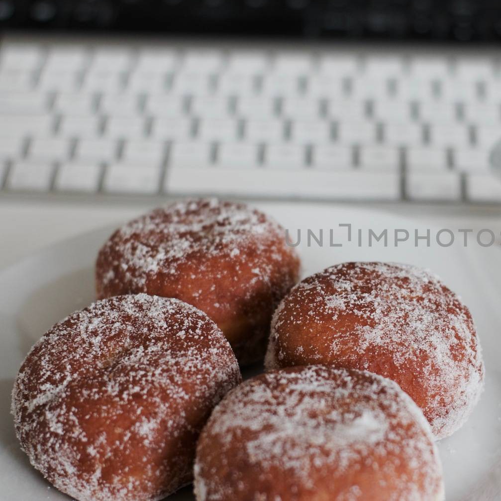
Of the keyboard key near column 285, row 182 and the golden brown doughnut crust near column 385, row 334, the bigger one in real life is the keyboard key.
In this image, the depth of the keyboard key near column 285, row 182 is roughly 48.2 cm.
